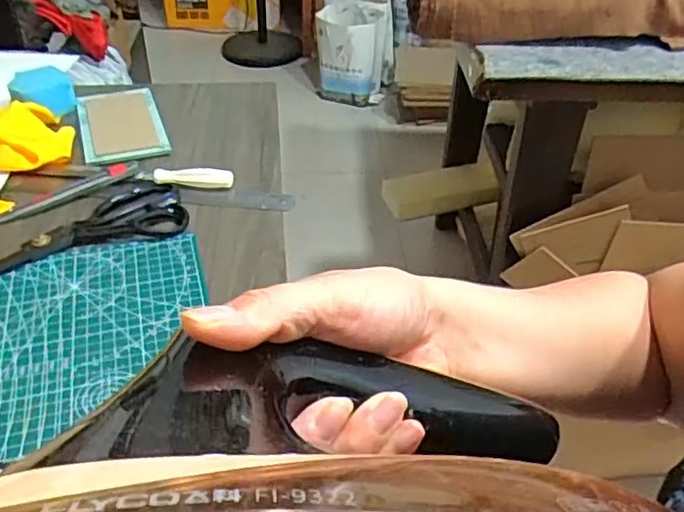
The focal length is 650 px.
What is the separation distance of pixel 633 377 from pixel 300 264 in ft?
4.411

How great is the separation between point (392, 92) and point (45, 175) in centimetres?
189.4

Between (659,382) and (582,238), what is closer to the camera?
(659,382)

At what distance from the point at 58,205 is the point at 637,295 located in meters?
0.514

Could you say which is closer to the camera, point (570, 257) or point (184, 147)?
point (184, 147)

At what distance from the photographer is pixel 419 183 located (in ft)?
5.255

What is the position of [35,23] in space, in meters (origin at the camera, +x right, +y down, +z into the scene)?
(-0.635, -0.481, 1.336)

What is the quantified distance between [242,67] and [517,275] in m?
1.917

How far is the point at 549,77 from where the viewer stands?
875mm

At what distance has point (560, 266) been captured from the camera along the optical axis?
113.9 centimetres

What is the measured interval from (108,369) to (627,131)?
948 mm

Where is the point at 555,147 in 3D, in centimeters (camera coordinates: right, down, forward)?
(36.6, -18.6, 110.8)

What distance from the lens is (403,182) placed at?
159.9 cm

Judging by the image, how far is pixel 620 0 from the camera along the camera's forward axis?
902 mm

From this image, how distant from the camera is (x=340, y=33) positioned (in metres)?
2.239

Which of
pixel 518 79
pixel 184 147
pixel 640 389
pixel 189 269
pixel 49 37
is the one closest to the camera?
pixel 640 389

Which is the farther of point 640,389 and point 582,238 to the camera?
point 582,238

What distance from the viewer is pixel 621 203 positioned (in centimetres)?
111.1

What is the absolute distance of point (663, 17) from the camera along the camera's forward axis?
92.5cm

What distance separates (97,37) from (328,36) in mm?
944

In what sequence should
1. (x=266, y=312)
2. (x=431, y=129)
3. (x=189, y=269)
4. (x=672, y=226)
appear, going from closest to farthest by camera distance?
(x=266, y=312) < (x=189, y=269) < (x=672, y=226) < (x=431, y=129)

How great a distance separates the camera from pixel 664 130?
3.617ft

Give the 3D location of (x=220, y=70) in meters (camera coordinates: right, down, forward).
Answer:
(-0.500, -0.763, 2.656)
